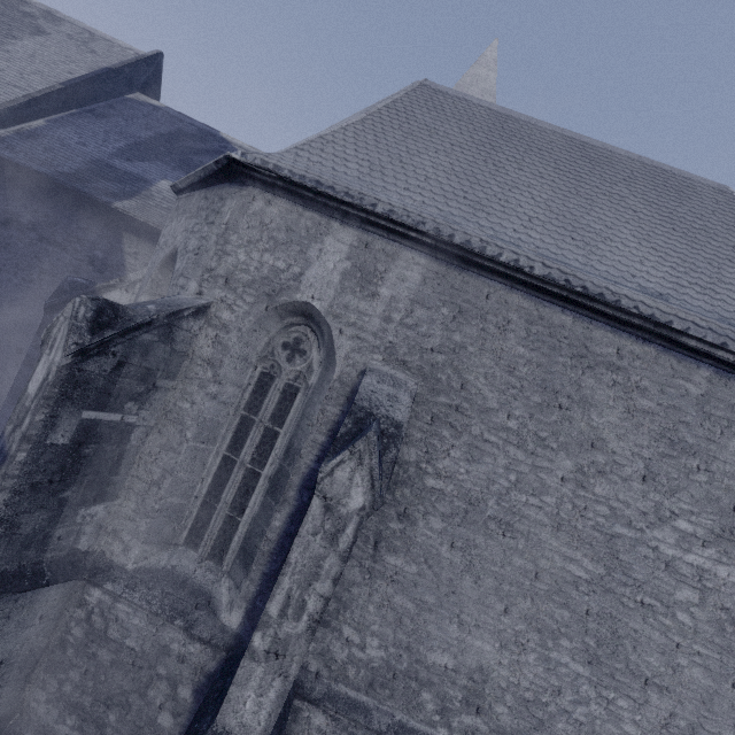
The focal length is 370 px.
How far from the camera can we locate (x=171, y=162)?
11.0 metres

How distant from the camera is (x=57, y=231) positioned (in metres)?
9.20

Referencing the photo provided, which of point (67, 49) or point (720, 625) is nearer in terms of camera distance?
point (720, 625)

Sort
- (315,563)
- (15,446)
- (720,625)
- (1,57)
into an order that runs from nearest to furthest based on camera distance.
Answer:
1. (315,563)
2. (15,446)
3. (720,625)
4. (1,57)

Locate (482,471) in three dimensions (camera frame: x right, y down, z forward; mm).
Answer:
(1351, 1216, 4301)

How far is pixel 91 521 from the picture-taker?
4.36 meters

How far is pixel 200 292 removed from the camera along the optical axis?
4762mm

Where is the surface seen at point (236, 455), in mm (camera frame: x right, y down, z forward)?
(-1729, 1155, 4832)

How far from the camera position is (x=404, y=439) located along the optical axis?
4.40m

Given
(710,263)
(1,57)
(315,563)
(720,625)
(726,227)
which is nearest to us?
(315,563)

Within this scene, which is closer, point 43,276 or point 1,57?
point 43,276

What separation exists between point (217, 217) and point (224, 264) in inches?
28.6

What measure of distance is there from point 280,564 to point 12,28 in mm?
17954

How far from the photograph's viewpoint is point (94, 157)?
32.5 ft

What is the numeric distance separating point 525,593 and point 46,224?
12605mm

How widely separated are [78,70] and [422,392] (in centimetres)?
1513

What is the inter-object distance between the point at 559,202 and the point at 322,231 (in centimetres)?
389

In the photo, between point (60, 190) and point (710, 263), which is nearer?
point (710, 263)

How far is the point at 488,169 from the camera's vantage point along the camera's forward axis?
20.0 ft

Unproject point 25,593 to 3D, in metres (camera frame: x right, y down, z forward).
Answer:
(-3.67, 2.43, 3.95)

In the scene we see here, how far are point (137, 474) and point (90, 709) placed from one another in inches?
105

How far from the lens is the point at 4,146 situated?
896 centimetres

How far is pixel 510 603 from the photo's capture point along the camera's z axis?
13.7 ft
